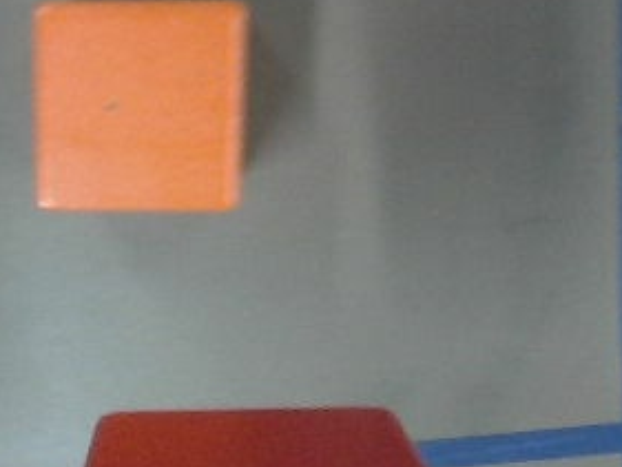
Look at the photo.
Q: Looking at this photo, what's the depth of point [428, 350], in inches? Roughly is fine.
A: 12 in, roughly.
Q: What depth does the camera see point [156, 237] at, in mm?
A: 298 mm.
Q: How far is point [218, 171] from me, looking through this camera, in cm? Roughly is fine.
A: 25 cm from the camera.
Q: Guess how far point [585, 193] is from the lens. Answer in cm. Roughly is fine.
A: 30 cm.
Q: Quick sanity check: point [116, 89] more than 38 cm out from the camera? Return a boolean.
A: false
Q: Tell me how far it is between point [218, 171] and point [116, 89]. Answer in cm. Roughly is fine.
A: About 3 cm, straight-line.
